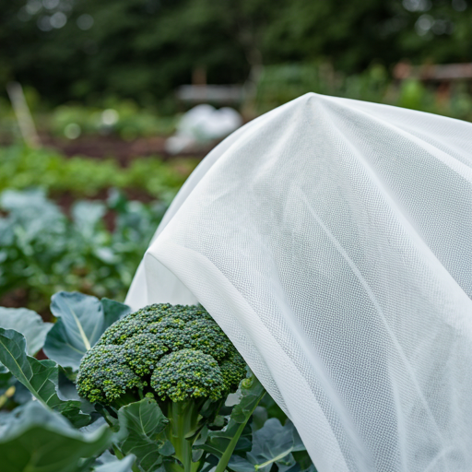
Distance from camera to point (104,255) minus distance to the broccoli floret seen at (161,358): what is it? approx. 5.4 in
Can you tell how far the broccoli leaf seen at (78,325) is from the camera? approx. 30.7 in
Let me know the depth of point (342,371). approx. 28.9 in
